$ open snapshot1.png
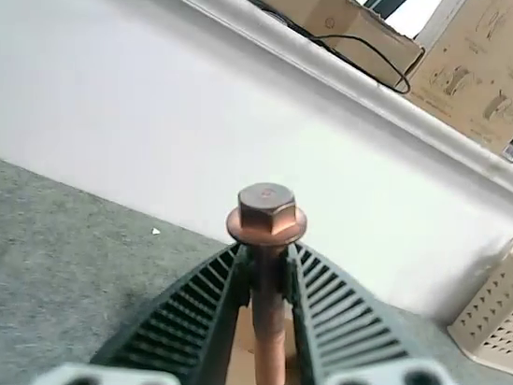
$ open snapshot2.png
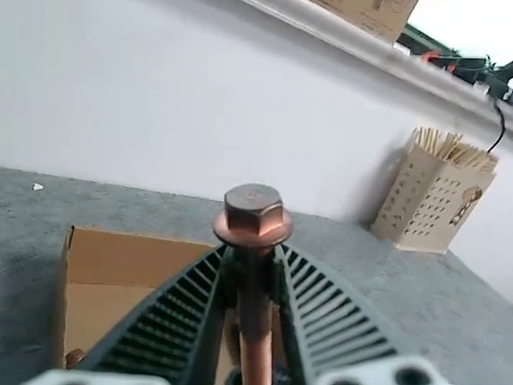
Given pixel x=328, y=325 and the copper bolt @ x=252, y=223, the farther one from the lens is the copper bolt @ x=252, y=223.
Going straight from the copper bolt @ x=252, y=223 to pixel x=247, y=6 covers 39.6 centimetres.
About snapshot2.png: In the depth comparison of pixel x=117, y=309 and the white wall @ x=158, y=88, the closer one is pixel x=117, y=309.
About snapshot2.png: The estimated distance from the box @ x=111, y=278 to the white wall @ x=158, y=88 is 21.7 centimetres.
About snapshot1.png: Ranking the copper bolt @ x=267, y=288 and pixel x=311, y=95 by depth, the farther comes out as pixel x=311, y=95.
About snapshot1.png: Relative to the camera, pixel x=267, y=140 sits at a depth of 49.7 centimetres.
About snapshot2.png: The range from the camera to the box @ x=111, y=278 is 34.4 centimetres.
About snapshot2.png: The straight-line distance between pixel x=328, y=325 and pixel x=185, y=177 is 45.2 centimetres.
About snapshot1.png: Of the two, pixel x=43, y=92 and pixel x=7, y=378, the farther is pixel x=43, y=92.
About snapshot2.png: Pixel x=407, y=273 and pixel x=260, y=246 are 54.4 centimetres apart.
